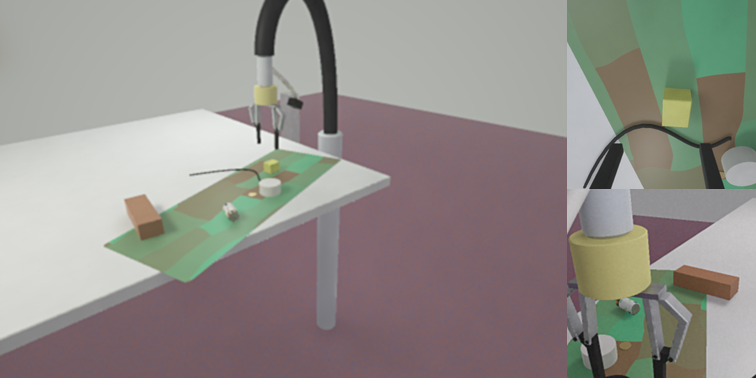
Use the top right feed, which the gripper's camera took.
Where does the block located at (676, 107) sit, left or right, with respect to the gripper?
Right
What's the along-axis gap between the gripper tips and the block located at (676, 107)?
~0.046 meters
